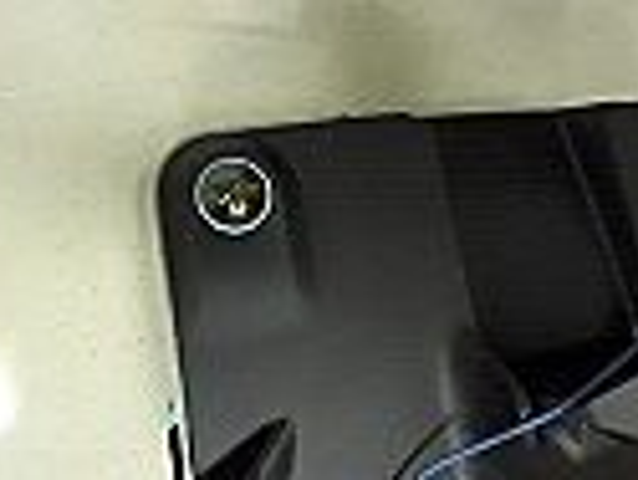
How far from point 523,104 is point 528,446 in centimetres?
61.8

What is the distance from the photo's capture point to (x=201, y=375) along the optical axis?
32.1 cm

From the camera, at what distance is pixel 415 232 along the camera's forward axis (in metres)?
0.362

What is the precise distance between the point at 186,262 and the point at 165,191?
51mm

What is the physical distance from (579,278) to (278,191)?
30.2 centimetres

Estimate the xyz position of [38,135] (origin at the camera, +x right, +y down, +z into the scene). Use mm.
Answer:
(-335, -126, 590)

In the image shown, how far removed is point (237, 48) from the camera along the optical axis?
648 mm

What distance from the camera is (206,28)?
64.2 centimetres

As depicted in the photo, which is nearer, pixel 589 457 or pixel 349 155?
pixel 589 457

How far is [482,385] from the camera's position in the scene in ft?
1.095

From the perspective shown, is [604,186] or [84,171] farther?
[84,171]

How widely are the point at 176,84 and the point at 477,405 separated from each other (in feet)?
1.751

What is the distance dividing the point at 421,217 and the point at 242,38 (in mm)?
429

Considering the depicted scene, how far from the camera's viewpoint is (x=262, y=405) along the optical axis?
32.5 cm

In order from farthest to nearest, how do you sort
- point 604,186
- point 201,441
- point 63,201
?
point 63,201
point 604,186
point 201,441

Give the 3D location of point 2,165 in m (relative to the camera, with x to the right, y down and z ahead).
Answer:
(-0.369, -0.087, 0.580)

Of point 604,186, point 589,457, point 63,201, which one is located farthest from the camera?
point 63,201

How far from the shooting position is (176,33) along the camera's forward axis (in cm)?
63.3

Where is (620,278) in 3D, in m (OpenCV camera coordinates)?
(0.295, 0.038, 0.429)

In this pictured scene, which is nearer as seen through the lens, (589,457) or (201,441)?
(589,457)

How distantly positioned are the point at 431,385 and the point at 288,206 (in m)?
0.170

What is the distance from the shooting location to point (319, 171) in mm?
356

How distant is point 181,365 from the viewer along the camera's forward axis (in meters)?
0.319
